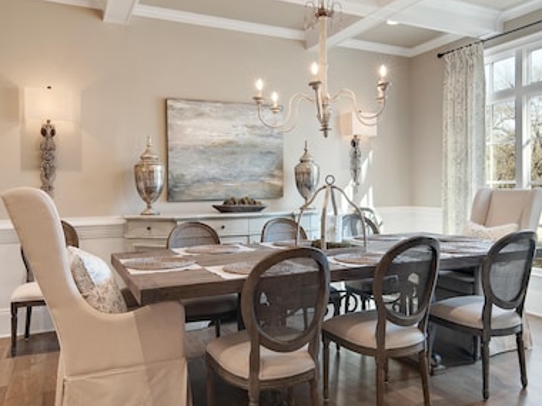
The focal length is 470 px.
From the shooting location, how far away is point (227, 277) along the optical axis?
239 cm

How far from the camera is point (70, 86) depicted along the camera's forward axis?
4.23 metres

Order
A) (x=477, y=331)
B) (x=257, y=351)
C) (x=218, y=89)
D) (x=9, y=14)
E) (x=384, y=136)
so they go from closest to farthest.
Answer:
1. (x=257, y=351)
2. (x=477, y=331)
3. (x=9, y=14)
4. (x=218, y=89)
5. (x=384, y=136)

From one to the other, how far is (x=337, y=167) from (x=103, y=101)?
2.60 metres

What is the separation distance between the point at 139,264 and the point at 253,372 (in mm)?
981

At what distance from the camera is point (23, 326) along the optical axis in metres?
4.15

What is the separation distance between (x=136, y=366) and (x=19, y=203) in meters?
0.96

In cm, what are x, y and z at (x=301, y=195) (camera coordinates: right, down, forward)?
(34, -9, 510)

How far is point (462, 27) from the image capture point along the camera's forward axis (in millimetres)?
4589

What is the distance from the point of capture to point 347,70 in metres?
5.45

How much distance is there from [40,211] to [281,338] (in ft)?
4.01

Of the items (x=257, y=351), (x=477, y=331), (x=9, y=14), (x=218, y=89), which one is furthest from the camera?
(x=218, y=89)

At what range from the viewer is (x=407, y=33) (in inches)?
204

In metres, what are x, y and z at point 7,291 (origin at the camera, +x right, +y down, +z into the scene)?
(-2.19, 0.72, 4.11)

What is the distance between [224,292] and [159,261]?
719mm

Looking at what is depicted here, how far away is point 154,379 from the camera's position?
246 cm

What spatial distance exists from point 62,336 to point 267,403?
1.18m

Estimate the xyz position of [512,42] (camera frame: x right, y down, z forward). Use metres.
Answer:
(2.46, -1.64, 4.59)

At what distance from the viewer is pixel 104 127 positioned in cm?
436

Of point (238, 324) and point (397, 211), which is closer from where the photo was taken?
point (238, 324)

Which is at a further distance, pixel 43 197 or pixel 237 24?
pixel 237 24

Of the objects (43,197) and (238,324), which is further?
(238,324)

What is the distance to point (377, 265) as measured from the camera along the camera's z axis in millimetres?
2508
